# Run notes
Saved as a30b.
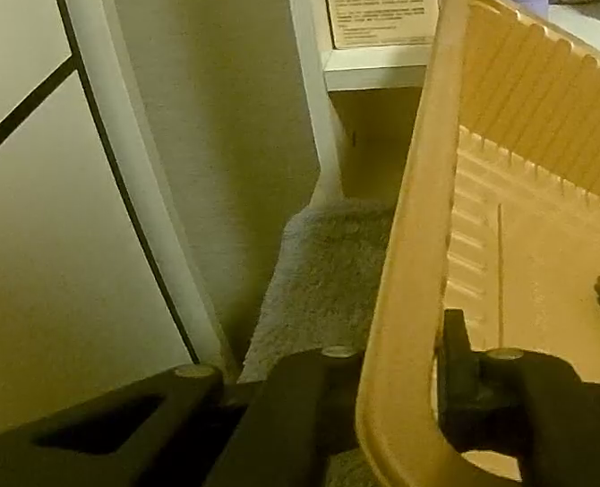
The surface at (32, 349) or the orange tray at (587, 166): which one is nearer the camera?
the orange tray at (587, 166)
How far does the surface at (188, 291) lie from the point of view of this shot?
roughly 57.3 centimetres
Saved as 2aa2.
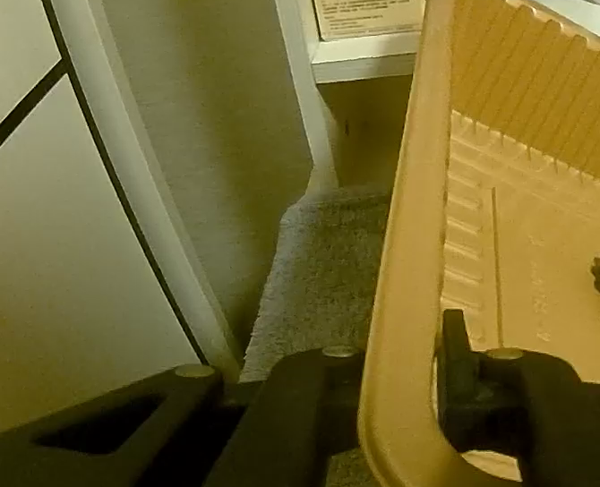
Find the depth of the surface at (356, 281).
roughly 34.7 centimetres
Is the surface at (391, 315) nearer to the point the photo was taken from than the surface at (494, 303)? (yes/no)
yes
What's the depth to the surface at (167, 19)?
roughly 45.5 centimetres
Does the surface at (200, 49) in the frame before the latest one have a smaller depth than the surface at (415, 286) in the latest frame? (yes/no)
no
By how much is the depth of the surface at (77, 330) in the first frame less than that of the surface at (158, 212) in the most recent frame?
8.1 centimetres
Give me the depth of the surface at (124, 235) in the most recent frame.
roughly 50.2 centimetres
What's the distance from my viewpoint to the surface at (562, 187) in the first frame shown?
roughly 31.5 centimetres
